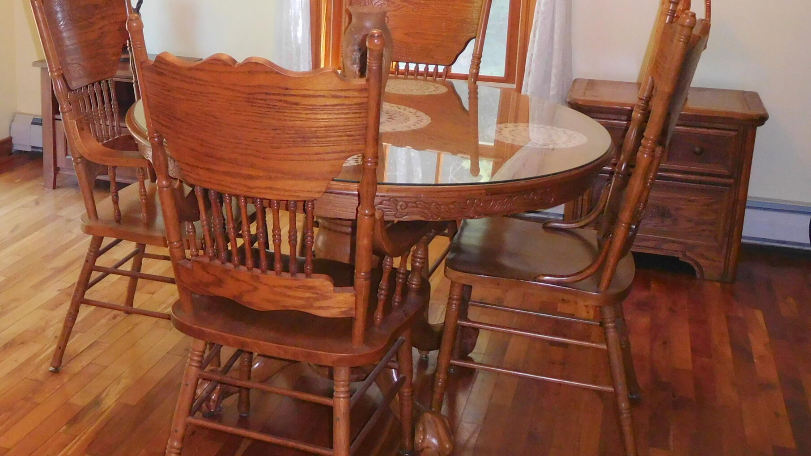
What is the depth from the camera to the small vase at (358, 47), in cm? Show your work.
Opposite edges: (362, 6), (362, 77)
Real size across the line of sight ≈ 18.0 cm
Size in the image = 77 − 6 = 71 px
Focal length ≈ 970 px
Depth = focal length × real size ÷ size in the image = 970 × 18.0 ÷ 71 = 245.9 cm
